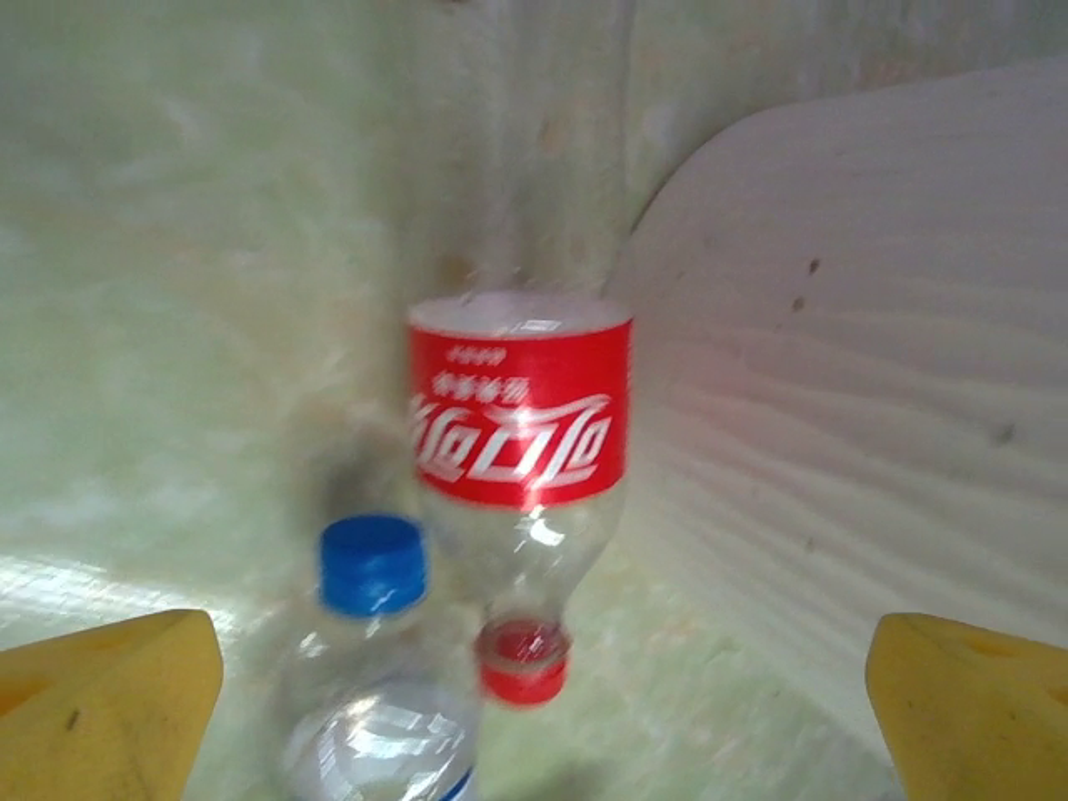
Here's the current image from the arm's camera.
in the picture, is the blue-cap bottle at column 372, row 564 down or up relative to the red-label bottle at column 521, row 418? Answer: down
For grasp planning: is the width of the blue-cap bottle at column 372, row 564 more than 2.5 inches? Reply YES or NO. Answer: NO
